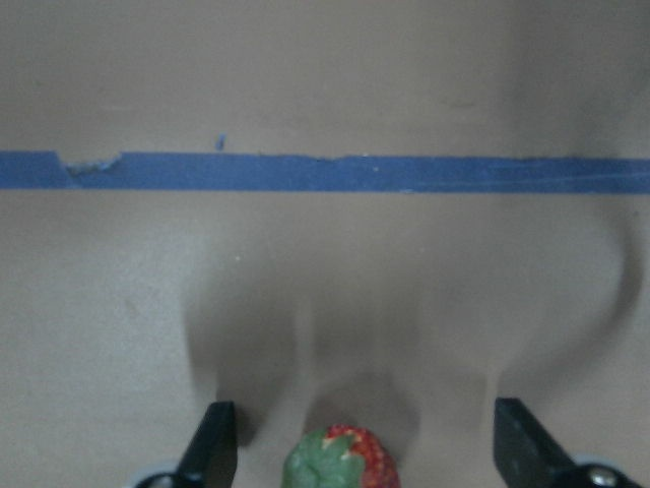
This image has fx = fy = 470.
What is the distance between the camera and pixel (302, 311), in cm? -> Around 13.8 cm.
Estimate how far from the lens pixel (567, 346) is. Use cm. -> Around 14.5 cm.
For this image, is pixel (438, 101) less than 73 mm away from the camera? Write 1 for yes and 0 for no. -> 0
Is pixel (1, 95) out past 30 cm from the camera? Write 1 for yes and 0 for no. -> 0
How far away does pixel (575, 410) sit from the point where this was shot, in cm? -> Around 15.1 cm.
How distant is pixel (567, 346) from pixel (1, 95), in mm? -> Around 174 mm.
